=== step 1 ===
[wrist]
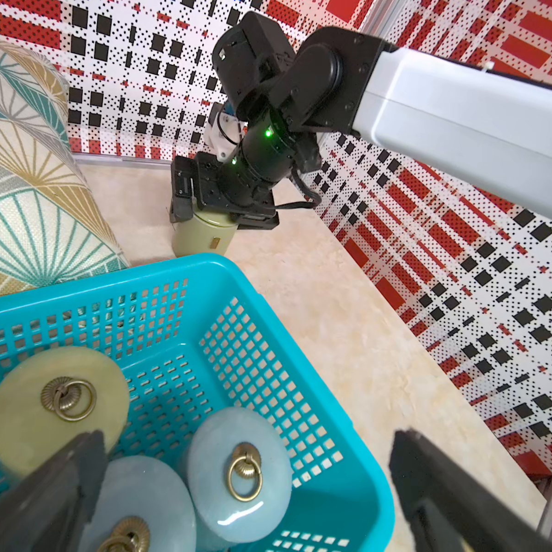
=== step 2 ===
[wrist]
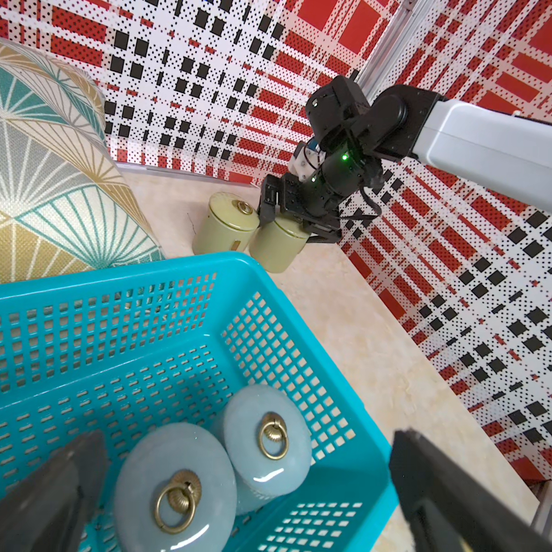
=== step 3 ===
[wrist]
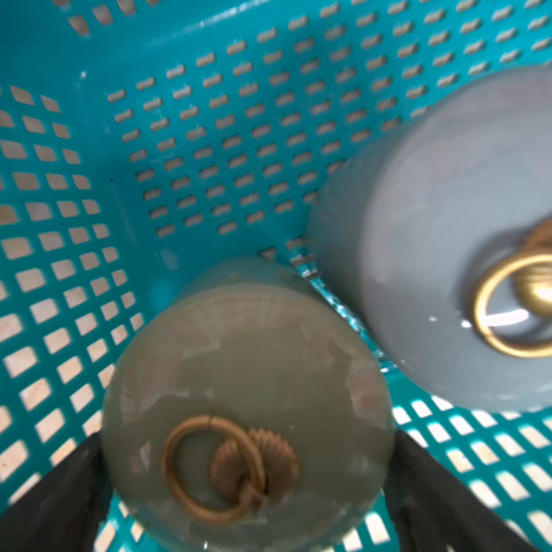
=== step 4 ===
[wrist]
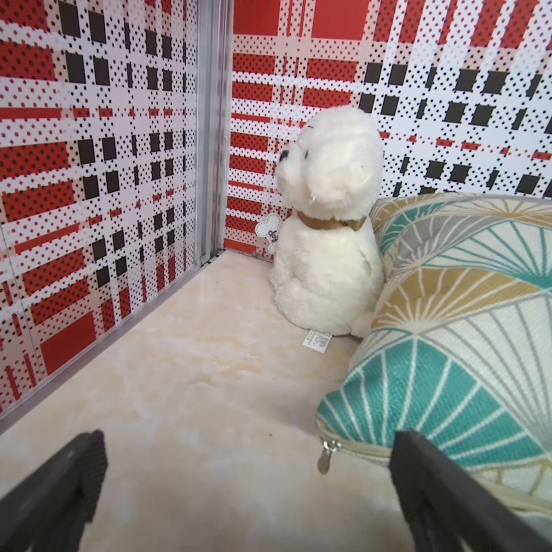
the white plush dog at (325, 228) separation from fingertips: 0.271 m.
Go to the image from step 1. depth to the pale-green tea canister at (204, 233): 0.403 m.
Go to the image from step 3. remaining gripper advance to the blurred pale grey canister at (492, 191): 0.006 m.
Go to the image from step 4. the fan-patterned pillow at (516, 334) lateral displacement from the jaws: Right by 0.136 m.
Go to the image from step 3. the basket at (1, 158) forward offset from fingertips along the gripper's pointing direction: 0.048 m.
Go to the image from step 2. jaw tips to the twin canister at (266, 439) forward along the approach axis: 0.095 m.
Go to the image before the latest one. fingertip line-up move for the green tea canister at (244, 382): Left by 0.000 m, up by 0.033 m.
